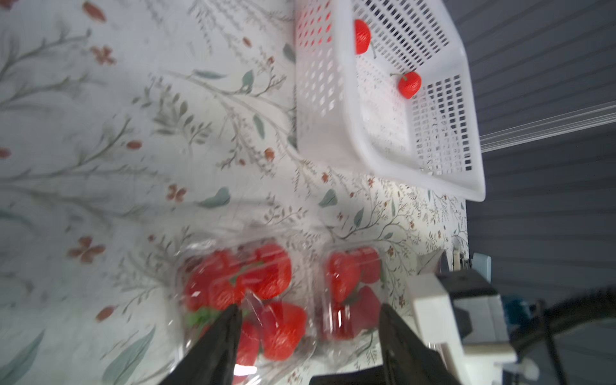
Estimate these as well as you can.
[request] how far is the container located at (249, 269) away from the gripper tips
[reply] The distance separating the container located at (249, 269) from the fingertips is 67 mm.
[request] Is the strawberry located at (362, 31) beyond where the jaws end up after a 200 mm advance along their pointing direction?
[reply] Yep.
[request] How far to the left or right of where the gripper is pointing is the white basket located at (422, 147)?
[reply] The left/right displacement of the white basket relative to the tool tip is 217 mm right.
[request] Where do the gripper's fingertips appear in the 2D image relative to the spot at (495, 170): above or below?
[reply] In the 2D image, the gripper's fingertips are below the spot at (495, 170).
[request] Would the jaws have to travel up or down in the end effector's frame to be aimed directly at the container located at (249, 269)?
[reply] To aim directly at the container located at (249, 269), the end effector must shift, in its own frame, down.
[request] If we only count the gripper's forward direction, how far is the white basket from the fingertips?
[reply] Along the tool axis, the white basket sits beyond the tool tip by 336 mm.
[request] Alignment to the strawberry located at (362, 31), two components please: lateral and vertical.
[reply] Centering the claw on the strawberry located at (362, 31) means moving it 74 mm right and 137 mm up.
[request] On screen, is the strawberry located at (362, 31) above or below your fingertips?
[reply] The strawberry located at (362, 31) appears above the fingertips in the photo.
